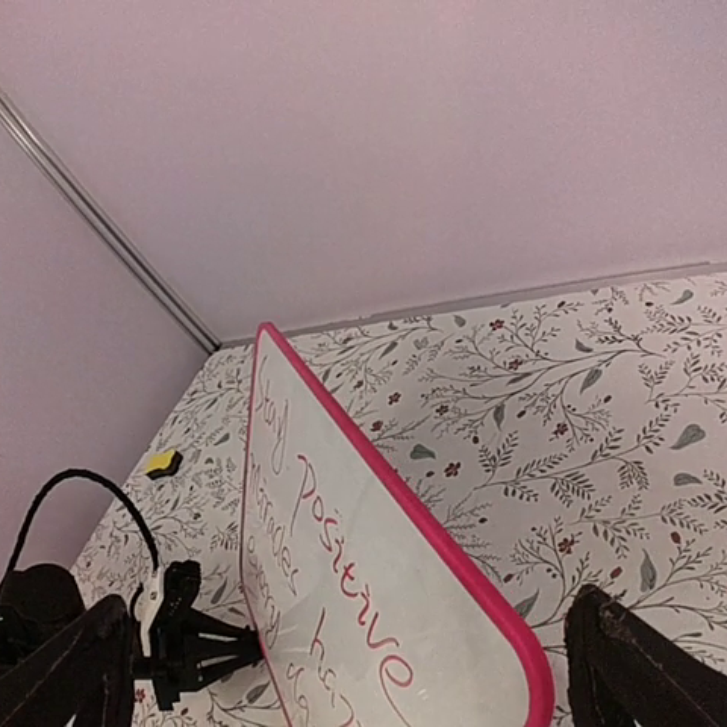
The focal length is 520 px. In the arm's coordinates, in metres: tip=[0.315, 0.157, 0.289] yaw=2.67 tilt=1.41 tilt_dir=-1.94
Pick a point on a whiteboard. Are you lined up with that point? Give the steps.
Whiteboard: pixel (382, 627)
Spot straight below the gripper: (486, 702)
Offset right in the picture ≈ -0.050 m
Offset up in the picture ≈ 0.052 m
Picture right, in the arm's axes = (cos(yaw), sin(yaw)) = (cos(2.67), sin(2.67)) = (-0.891, 0.454)
Picture up, in the arm's axes = (-sin(yaw), cos(yaw)) = (-0.454, -0.891)
Move = offset right × picture right + offset up × picture up = -0.050 × (-0.891, 0.454) + 0.052 × (-0.454, -0.891) = (0.021, -0.069) m
Goal = tip + move = (0.315, 0.157) + (0.021, -0.069) = (0.336, 0.088) m
Length of the move = √(0.021² + (-0.069)²) = 0.072 m
Lined up (within 0.02 m)? 0.072 ≥ 0.02, so no
